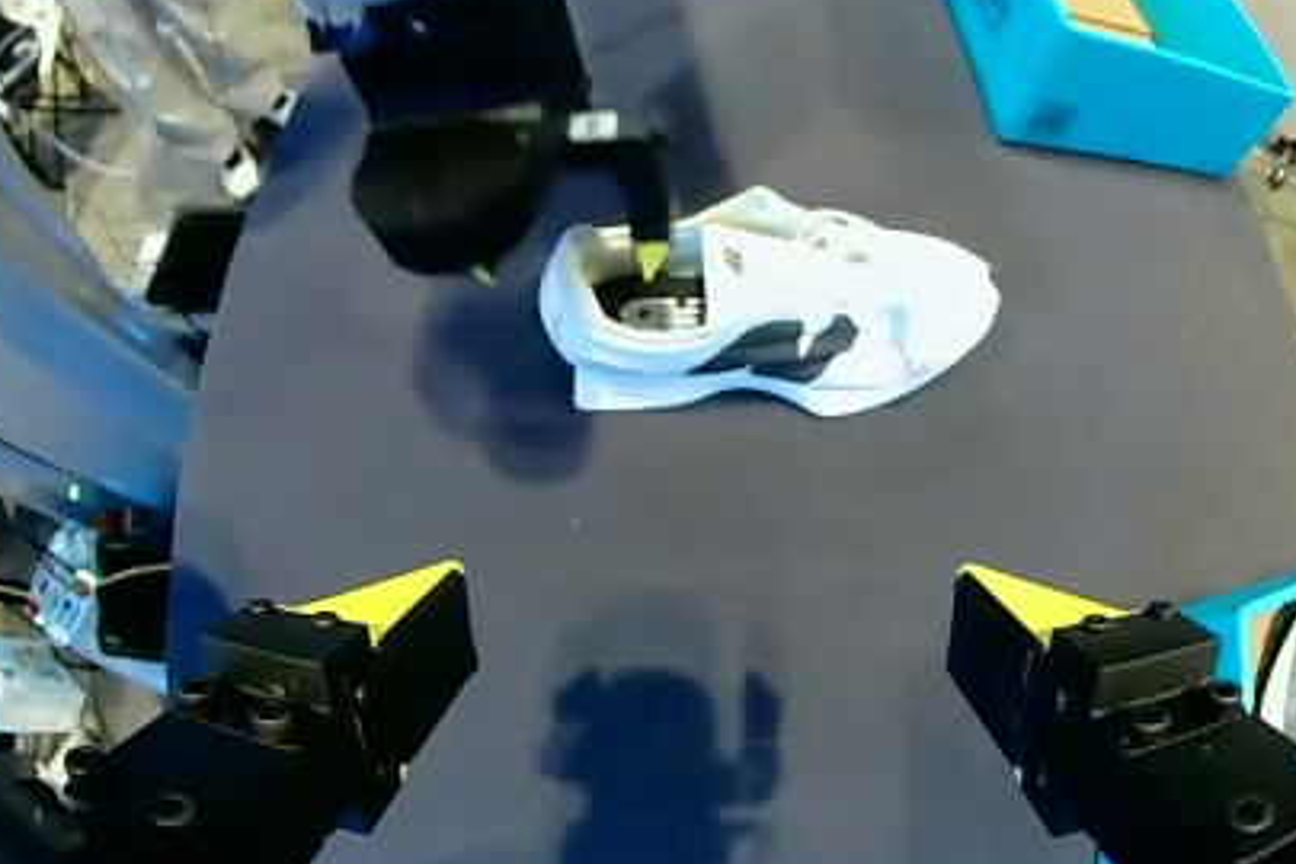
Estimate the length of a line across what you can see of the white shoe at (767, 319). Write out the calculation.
Real span: about 12.2 cm
Opposite edges: (765, 393), (771, 188)
Span in pixels = sqrt((771 - 765)^2 + (393 - 188)^2) = 205 px
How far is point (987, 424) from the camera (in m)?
0.433
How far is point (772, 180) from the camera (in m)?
0.504
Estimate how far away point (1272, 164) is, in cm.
172.6
